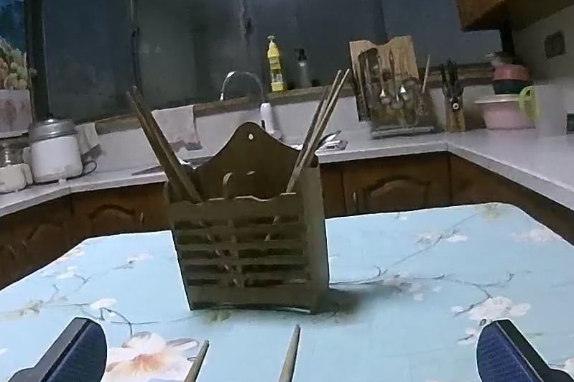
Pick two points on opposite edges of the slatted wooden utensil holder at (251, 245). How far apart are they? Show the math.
Actual size ≈ 18.7 cm
Edges: (237, 129), (256, 306)
Apparent size = √((256 − 237)² + (306 − 129)²) = 178 px
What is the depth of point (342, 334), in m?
0.356
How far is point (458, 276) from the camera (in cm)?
43.2
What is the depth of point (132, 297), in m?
0.494
